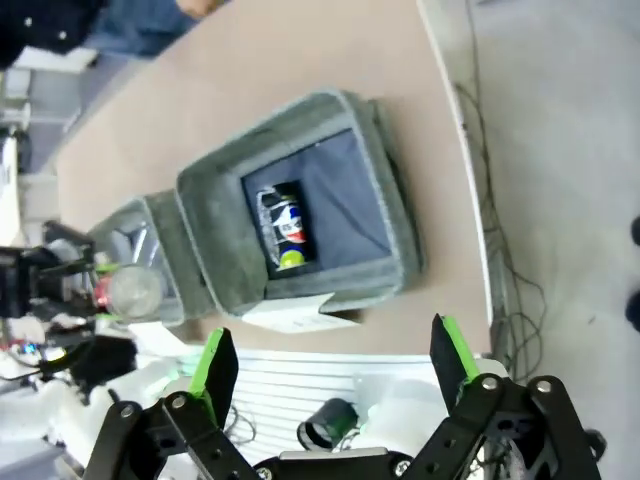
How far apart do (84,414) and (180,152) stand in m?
0.747

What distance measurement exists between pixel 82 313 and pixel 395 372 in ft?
1.653

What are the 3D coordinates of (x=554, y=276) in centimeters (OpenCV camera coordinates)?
(77.2, 9.7, 103.1)

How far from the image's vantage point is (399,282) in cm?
34.4

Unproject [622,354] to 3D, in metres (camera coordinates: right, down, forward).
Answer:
(1.047, 0.372, 0.910)

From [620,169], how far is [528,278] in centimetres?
49.1

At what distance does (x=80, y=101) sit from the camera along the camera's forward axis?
268.0 cm

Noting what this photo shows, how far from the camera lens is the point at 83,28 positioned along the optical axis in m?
0.579

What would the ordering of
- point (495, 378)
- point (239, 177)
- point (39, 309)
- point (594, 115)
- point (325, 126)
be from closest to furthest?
point (495, 378) < point (39, 309) < point (325, 126) < point (239, 177) < point (594, 115)

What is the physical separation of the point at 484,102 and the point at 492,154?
18.0 cm

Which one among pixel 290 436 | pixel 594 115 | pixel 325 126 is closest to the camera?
pixel 325 126

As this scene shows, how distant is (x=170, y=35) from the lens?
0.754m

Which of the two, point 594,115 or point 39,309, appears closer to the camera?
point 39,309

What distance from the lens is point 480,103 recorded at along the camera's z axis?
3.547ft

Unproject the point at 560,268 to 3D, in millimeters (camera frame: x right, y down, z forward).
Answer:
(789, 70, 1019)

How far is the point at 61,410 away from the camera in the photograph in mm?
712

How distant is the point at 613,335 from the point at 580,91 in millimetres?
821

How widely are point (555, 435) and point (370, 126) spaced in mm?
325

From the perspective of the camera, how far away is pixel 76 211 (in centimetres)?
92.2

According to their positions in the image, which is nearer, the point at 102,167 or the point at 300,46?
the point at 300,46

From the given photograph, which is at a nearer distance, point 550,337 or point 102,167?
point 102,167

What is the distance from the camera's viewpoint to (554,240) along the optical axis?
1.019 m

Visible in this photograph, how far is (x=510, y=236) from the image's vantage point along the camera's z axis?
109.7cm
